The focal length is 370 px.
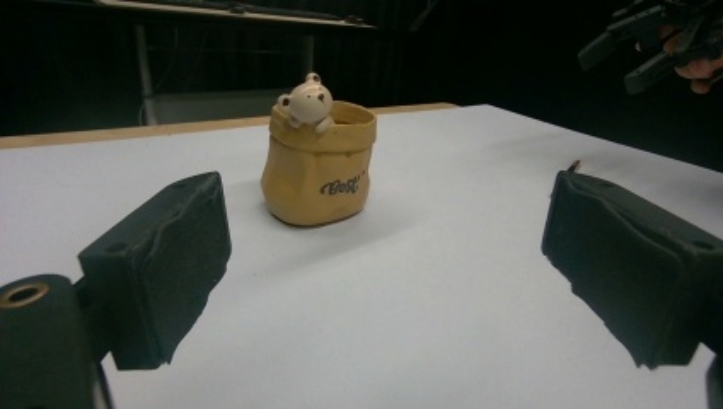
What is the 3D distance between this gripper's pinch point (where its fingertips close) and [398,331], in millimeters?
113

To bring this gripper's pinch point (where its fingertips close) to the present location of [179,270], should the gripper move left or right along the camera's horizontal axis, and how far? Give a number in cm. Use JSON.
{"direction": "left", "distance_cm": 4.0}

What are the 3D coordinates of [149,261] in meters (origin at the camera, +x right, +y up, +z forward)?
(-0.037, -0.010, 0.064)

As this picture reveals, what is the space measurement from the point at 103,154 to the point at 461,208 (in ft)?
1.11

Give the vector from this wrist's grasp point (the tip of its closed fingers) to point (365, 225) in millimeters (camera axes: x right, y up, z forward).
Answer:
(-2, -21, 178)

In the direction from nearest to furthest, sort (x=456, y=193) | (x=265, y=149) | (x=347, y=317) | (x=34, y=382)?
(x=34, y=382)
(x=347, y=317)
(x=456, y=193)
(x=265, y=149)

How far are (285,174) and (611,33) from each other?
0.41 metres

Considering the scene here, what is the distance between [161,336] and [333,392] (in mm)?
111

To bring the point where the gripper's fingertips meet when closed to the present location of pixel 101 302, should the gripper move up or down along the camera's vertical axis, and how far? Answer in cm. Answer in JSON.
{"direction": "down", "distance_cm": 2.1}

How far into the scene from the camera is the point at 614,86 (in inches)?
26.99

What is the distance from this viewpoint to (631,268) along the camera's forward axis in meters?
0.07

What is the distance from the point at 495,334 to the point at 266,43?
6.780 feet

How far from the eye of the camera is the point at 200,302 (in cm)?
8.0

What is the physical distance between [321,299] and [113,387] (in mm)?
101

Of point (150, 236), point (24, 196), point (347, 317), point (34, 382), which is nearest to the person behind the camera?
point (34, 382)

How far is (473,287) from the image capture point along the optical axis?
0.23m

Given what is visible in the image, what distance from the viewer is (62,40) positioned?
1.58 metres

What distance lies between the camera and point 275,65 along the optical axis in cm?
204.0

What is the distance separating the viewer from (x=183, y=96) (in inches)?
65.54

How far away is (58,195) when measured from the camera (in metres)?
0.28

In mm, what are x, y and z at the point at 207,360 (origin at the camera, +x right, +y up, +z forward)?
(-69, -70, 165)

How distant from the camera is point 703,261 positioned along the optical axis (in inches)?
2.33

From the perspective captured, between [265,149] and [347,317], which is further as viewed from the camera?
[265,149]

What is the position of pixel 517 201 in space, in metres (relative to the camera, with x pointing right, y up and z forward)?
(0.151, 0.003, 0.359)

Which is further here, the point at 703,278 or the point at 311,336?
the point at 311,336
